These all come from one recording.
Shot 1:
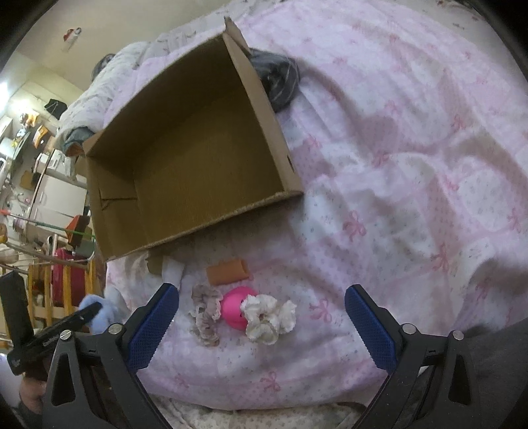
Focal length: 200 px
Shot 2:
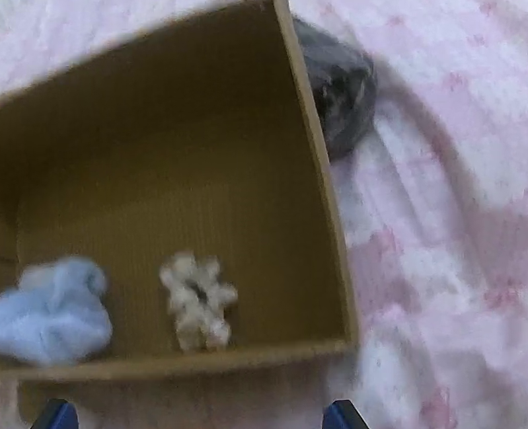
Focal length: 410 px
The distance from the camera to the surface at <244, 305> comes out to 0.254 meters.
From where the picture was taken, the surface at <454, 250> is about 0.255 meters away.
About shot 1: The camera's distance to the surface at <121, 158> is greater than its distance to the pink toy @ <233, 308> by 0.115 meters.
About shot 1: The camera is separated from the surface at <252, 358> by 0.183 meters.
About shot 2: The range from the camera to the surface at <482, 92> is 0.304 meters.
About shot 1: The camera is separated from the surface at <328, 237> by 0.180 meters.
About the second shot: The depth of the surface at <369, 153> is 0.315 meters.
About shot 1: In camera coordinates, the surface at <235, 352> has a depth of 0.192 meters.
